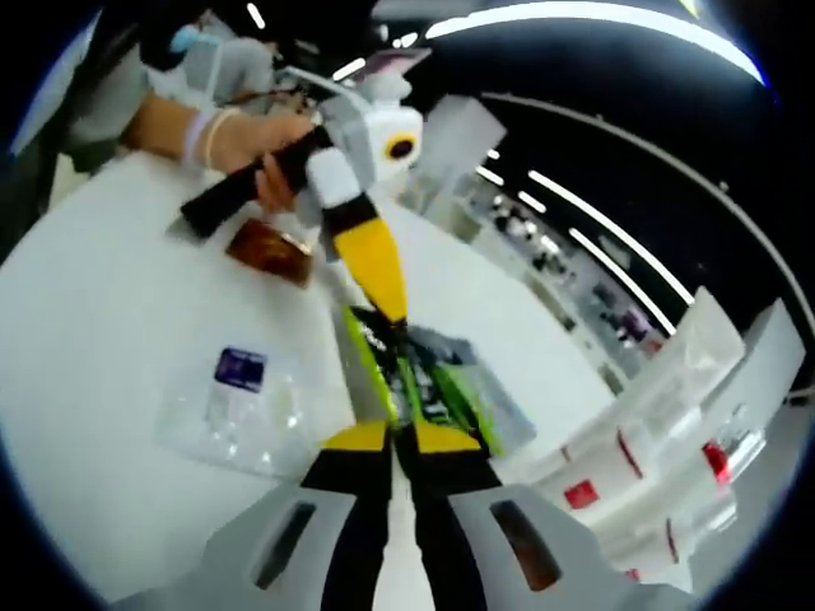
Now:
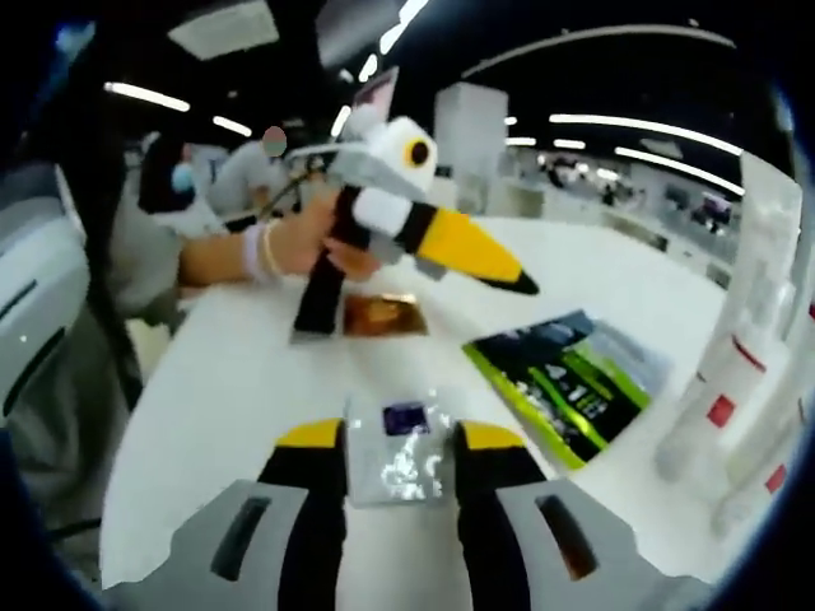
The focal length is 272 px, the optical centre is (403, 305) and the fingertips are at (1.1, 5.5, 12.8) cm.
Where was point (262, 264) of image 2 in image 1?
[198, 148]
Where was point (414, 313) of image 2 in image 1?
[301, 264]
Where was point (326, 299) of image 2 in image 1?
[223, 207]
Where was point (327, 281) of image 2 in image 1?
[236, 192]
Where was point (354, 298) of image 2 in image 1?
[256, 224]
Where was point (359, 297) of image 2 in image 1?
[261, 224]
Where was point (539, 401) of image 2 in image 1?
[396, 393]
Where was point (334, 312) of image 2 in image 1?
[221, 221]
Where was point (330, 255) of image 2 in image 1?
[260, 171]
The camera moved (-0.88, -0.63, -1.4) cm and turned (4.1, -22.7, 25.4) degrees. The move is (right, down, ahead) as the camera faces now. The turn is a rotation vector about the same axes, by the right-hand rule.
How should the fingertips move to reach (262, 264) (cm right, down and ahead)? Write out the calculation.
In image 1: (198, 148)
Lens distortion: too large to triangulate
Estimated depth ≈ 25.0 cm
Right of the camera ≈ -14.4 cm
Down from the camera ≈ -4.3 cm
Offset = (right, down, depth) − fingertips = (-14.4, -4.3, 25.0) − (1.1, 5.5, 12.8) = (-15.5, -9.8, 12.2) cm
Would the fingertips close on that exact spot? no
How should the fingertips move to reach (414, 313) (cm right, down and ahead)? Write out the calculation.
In image 1: (301, 264)
Lens distortion: small
Without the rotation = (301, 264) rotated by (-4.1, 22.7, -25.4) degrees = (407, 307)
Parallax in x = 407 − 414 = -7 px, too small to triangulate
Estimated depth ≈ 22.2 cm
Right of the camera = (x − centre x) × depth ÷ focal length = (414 − 403) × 22.2 ÷ 272 = 0.9 cm
Down from the camera = (y − centre y) × depth ÷ focal length = (313 − 305) × 22.2 ÷ 272 = 0.7 cm
Offset = (right, down, depth) − fingertips = (0.9, 0.7, 22.2) − (1.1, 5.5, 12.8) = (-0.2, -4.8, 9.4) cm
Would the fingertips close on that exact spot? no
